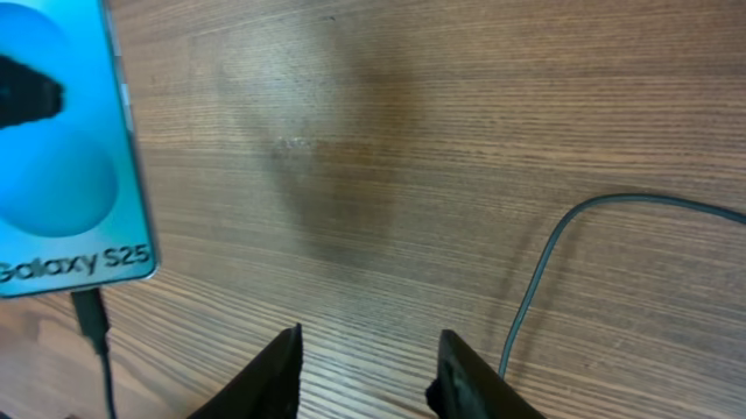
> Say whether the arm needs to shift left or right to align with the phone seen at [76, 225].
left
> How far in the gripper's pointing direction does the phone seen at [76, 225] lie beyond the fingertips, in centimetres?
7.5 cm
